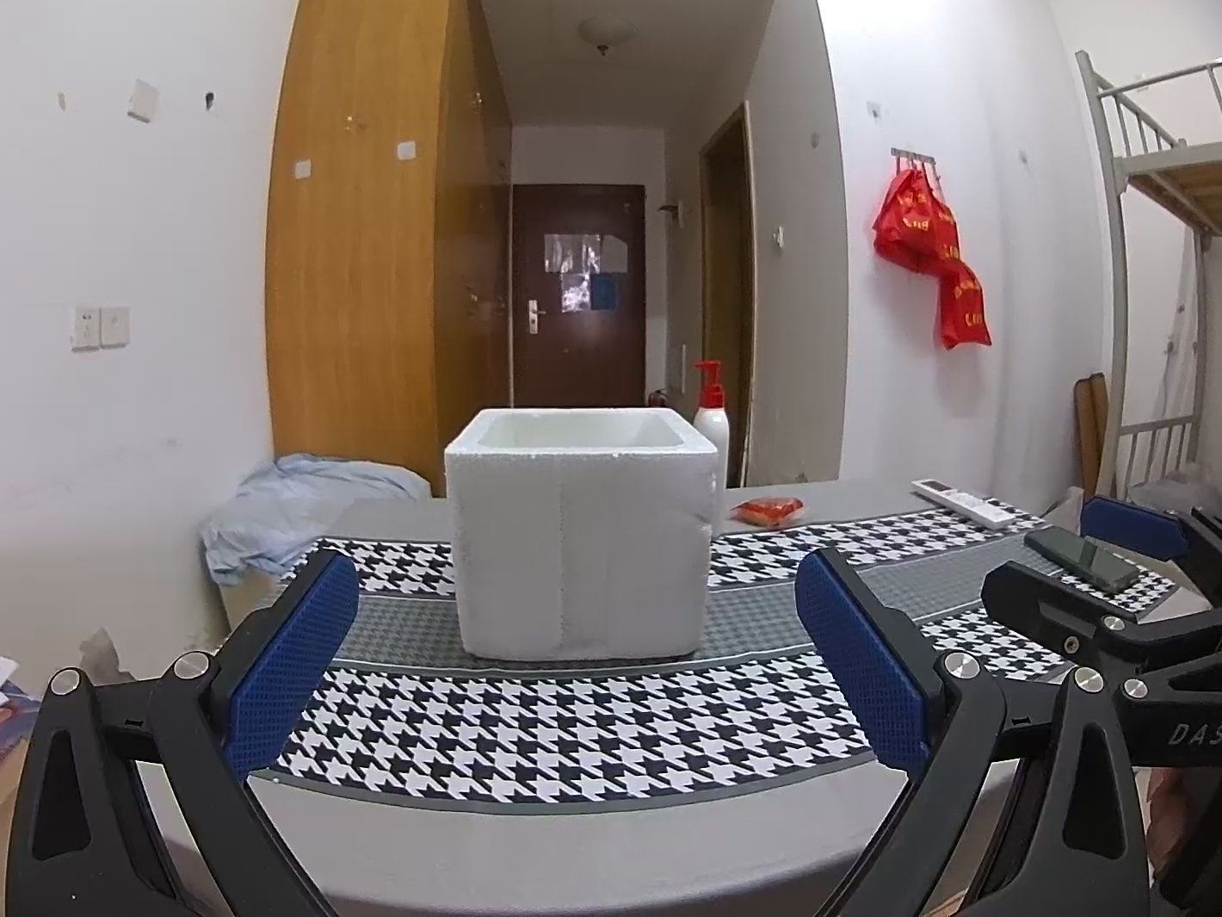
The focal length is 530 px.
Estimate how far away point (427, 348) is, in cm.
154.8
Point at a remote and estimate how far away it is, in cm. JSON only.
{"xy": [970, 506], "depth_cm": 54.6}
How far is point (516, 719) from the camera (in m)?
0.292
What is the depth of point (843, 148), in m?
1.395
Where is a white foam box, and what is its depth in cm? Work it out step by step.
Location: (578, 511)
Opposite edges: (454, 535), (710, 533)
Size in the image = √((710 - 454)² + (535 - 533)²) = 256 px
Real size ≈ 17.2 cm
Depth = focal length × real size / size in the image = 530 × 17.2 / 256 = 35.6 cm
